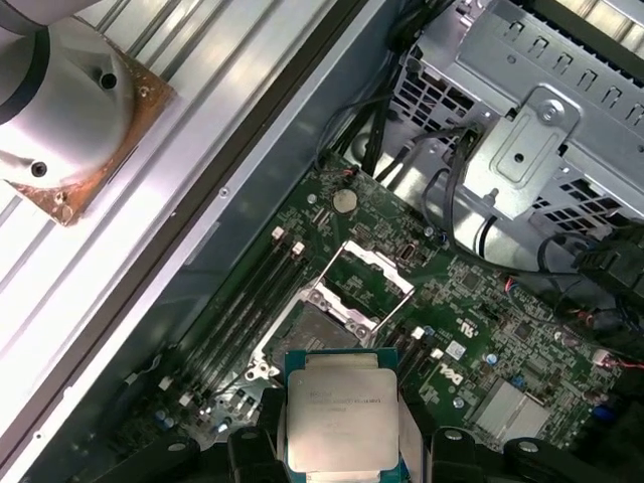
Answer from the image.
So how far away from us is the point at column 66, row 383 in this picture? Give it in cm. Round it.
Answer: Approx. 18 cm.
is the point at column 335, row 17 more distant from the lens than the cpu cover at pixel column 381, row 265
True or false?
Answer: False.
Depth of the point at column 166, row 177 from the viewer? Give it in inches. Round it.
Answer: Approx. 14 in.
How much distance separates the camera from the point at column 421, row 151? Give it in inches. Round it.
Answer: Approx. 14 in.
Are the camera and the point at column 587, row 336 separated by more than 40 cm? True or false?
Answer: False.
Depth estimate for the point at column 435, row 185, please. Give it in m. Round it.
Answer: Approx. 0.35 m.
